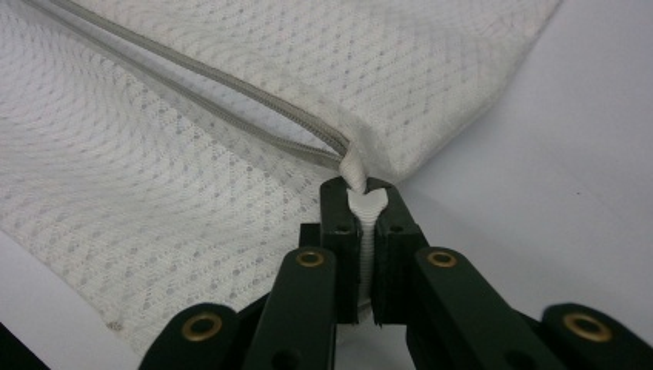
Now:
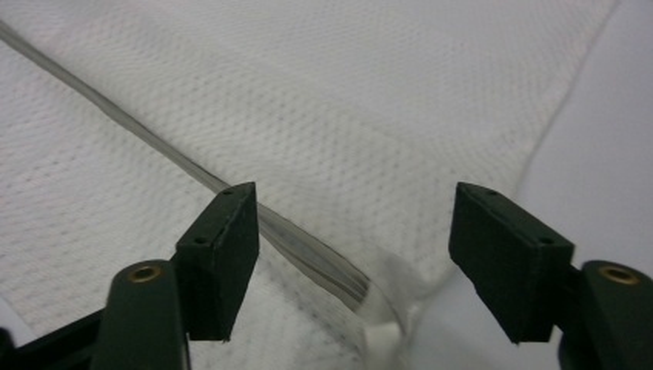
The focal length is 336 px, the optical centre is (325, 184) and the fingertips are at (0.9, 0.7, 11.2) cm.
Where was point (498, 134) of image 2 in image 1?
[495, 18]
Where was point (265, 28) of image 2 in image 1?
out of view
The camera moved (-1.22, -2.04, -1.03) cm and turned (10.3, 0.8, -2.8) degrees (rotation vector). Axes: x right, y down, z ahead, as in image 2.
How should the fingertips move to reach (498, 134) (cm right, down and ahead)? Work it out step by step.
Match in image 1: (495, 18)
Lens distortion: small
With the camera's turn undone = (495, 18) rotated by (-10.3, -0.8, 2.8) degrees = (484, 96)
Disparity in y = 96 − 134 = -38 px
Pixels from centre = 96 − 184 = -88 px
Depth = (focal length × move down − pixels from centre × move ahead) / disparity = (336 × (-2.04) − (-88) × (-1.03)) / (-38) = (-685.44 − 90.64) / (-38) = -776.08 / (-38) = 20.4 cm
Right of the camera = (x − centre x) × depth / focal length = (498 − 325) × 20.4 / 336 = 10.5 cm
Down from the camera = (y − centre y) × depth / focal length = (134 − 184) × 20.4 / 336 = -3.0 cm
Offset = (right, down, depth) − fingertips = (10.5, -3.0, 20.4) − (0.9, 0.7, 11.2) = (9.6, -3.7, 9.2) cm
Would the fingertips close on that exact spot? no
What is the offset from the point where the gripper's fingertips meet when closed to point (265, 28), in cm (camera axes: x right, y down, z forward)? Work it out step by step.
Match in image 1: out of view, so can't triangulate
Depth ≈ 24.8 cm
Right of the camera = (x − centre x) × depth / focal length = (265 − 325) × 24.8 / 336 = -4.4 cm
Down from the camera = (y − centre y) × depth / focal length = (28 − 184) × 24.8 / 336 = -11.5 cm
Offset = (right, down, depth) − fingertips = (-4.4, -11.5, 24.8) − (0.9, 0.7, 11.2) = (-5.3, -12.2, 13.6) cm
Would the fingertips close on that exact spot? no
